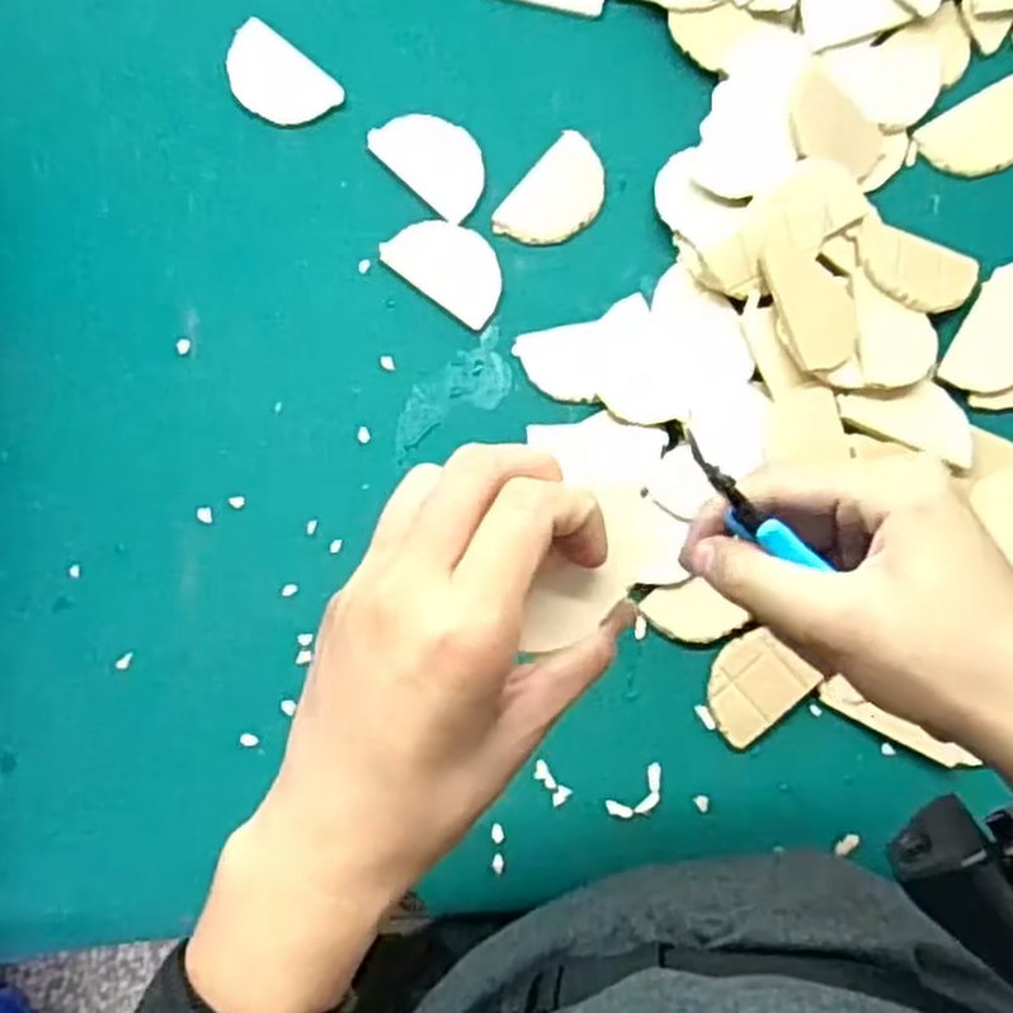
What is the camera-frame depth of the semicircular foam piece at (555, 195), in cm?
52.3
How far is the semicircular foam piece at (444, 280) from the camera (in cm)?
52.2
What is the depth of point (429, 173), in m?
0.526
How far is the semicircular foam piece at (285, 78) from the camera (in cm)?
53.8
